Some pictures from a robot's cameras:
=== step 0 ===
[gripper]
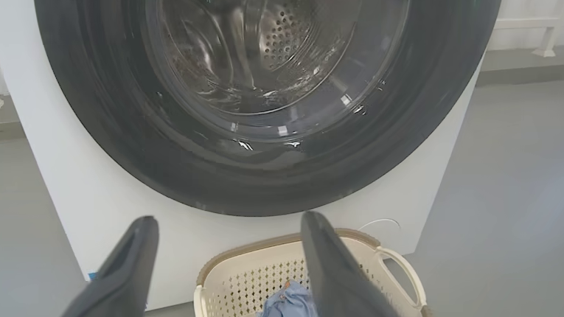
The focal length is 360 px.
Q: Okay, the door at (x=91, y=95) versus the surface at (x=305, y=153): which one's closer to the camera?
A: the door at (x=91, y=95)
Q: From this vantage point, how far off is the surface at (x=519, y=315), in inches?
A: around 24.8 inches
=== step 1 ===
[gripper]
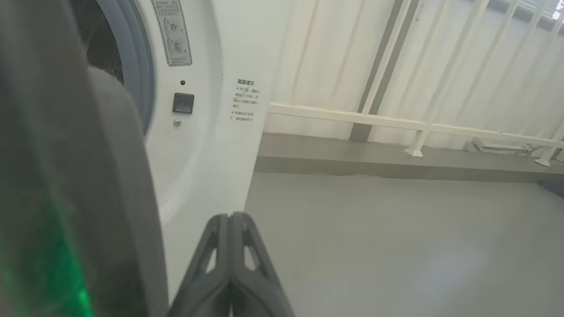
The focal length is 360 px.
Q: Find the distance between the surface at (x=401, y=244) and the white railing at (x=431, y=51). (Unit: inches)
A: around 33.7 inches
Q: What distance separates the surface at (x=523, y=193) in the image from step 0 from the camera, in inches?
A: around 36.5 inches
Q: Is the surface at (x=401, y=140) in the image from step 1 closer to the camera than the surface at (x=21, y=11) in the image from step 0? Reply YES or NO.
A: NO
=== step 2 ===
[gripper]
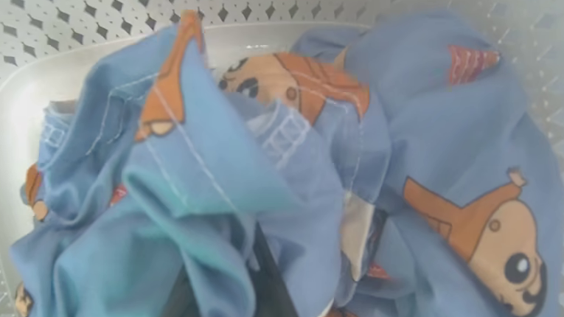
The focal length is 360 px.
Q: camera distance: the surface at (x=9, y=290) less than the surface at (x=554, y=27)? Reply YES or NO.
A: NO
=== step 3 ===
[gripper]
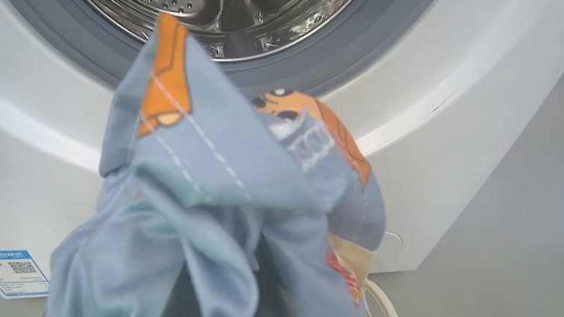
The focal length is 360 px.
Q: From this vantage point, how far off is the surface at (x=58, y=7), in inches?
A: around 8.7 inches
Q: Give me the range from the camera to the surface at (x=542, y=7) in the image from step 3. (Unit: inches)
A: around 11.2 inches
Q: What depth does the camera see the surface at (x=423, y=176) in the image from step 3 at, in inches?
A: around 15.7 inches
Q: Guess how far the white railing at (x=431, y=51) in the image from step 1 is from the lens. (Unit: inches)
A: around 61.7 inches
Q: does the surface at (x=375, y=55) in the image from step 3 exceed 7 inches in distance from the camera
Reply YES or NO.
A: YES
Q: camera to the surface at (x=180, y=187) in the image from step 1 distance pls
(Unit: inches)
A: around 15.7 inches
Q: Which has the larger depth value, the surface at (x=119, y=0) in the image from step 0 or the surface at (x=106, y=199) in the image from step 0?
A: the surface at (x=106, y=199) in the image from step 0
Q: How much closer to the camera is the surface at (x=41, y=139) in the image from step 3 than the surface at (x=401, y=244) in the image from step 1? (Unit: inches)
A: 34.0 inches
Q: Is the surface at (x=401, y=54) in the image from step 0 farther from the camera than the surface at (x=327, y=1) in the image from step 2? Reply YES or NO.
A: YES
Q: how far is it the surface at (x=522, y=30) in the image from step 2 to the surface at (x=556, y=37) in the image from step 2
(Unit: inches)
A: around 0.4 inches
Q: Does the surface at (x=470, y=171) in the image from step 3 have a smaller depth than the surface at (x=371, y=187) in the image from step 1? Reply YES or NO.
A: YES
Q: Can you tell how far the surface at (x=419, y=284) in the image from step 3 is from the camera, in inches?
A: around 21.7 inches
